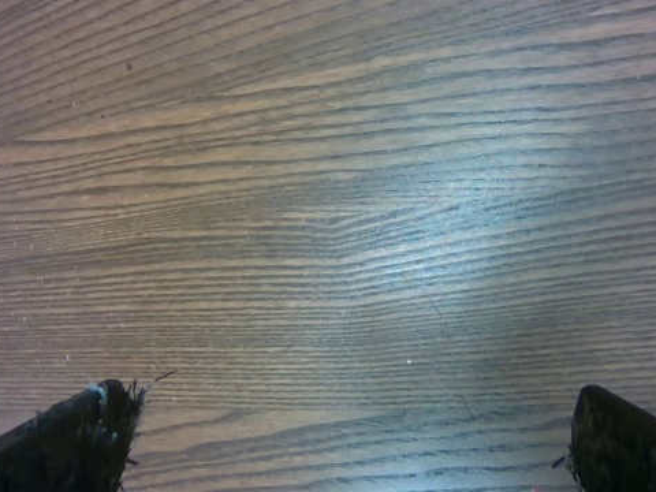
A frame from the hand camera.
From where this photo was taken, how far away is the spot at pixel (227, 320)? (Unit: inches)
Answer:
9.1 in.
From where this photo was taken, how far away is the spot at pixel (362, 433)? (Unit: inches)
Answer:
8.1 in.
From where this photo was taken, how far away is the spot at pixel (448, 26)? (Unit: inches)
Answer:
7.8 in.
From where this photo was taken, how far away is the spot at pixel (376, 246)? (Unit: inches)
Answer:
8.1 in.
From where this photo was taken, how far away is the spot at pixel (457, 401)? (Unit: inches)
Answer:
7.5 in.
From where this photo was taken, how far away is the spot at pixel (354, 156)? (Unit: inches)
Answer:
8.3 in.
